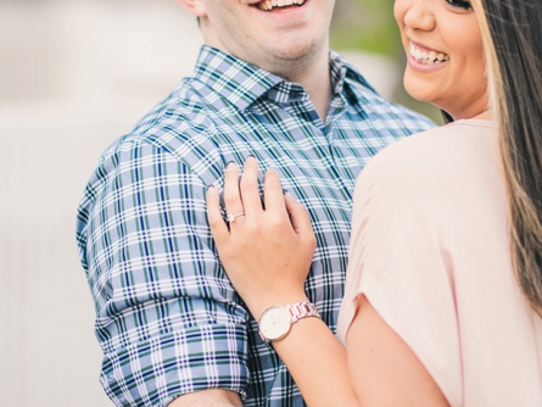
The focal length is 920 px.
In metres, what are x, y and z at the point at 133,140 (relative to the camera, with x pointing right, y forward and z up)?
(-0.28, 1.90, 0.13)

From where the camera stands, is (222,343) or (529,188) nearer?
(529,188)

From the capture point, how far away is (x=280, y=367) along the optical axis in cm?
185

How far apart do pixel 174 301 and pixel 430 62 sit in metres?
0.66

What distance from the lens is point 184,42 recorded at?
410 inches

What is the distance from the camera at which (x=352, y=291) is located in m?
1.53

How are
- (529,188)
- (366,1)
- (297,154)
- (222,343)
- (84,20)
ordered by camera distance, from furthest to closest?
(366,1)
(84,20)
(297,154)
(222,343)
(529,188)

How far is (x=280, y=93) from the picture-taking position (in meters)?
2.18

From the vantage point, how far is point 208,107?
2.07 metres

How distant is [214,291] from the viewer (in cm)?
177

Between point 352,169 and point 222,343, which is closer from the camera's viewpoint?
point 222,343

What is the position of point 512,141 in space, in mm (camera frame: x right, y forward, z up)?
(383, 1450, 98)

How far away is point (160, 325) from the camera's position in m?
1.75

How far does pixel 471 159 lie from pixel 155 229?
64 cm

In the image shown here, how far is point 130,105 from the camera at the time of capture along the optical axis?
4.55 m

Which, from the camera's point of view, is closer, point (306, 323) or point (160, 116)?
point (306, 323)

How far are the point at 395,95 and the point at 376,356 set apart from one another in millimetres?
6164

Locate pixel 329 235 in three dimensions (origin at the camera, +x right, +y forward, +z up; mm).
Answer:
(123, 1941, -67)

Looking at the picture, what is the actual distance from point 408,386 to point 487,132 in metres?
0.44

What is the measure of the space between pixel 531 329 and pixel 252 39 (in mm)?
1074

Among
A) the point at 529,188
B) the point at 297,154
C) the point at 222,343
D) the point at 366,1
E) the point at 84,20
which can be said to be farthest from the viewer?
the point at 366,1

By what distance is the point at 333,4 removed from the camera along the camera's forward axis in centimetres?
241
